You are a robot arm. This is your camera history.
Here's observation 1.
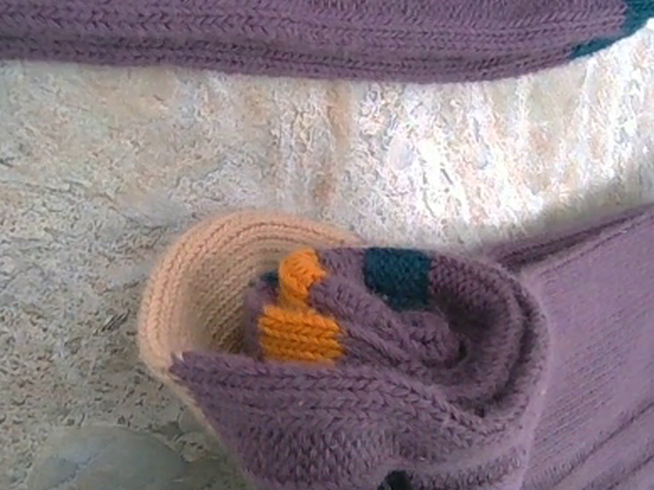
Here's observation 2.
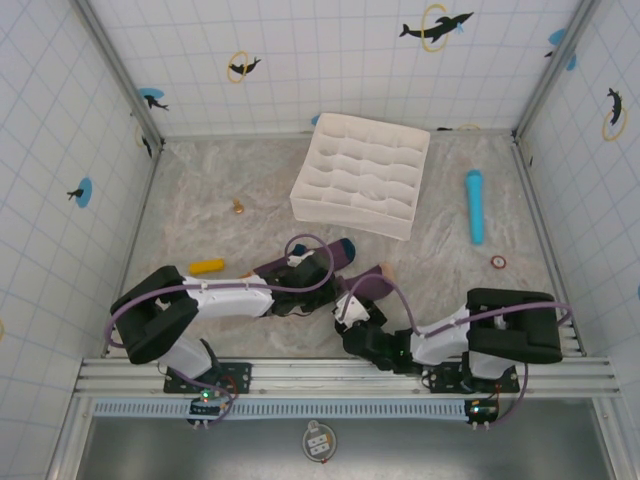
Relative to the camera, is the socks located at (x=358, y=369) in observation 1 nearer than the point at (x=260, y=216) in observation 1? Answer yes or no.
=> yes
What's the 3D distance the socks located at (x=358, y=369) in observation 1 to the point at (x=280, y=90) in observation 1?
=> I get 48 mm.
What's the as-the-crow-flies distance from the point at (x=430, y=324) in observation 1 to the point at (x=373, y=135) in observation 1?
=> My estimate is 36 mm.
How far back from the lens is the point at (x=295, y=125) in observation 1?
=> Depth: 108 mm.
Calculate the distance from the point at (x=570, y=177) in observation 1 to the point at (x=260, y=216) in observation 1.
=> My estimate is 80 mm.
